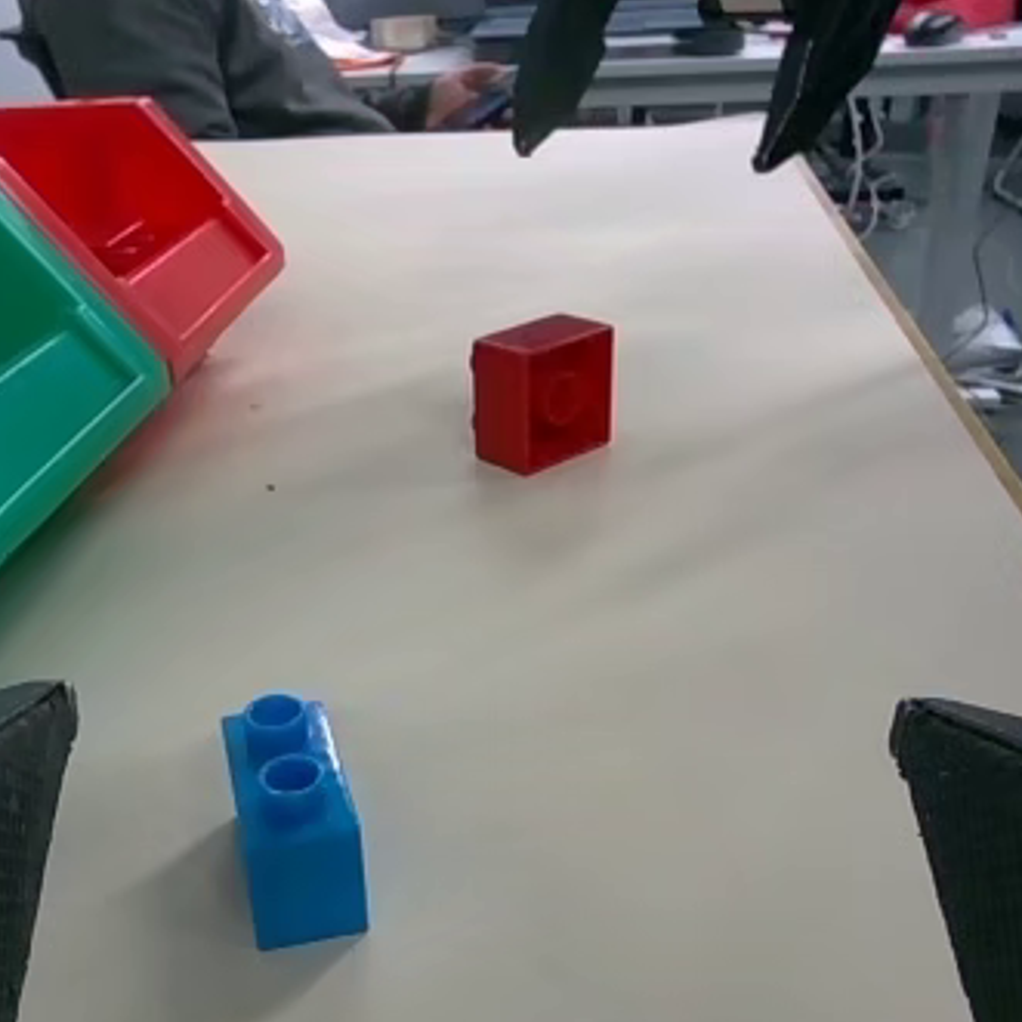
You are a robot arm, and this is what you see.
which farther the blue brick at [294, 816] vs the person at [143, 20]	the person
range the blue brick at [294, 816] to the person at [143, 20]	105.9 centimetres
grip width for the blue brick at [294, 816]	1.6 centimetres
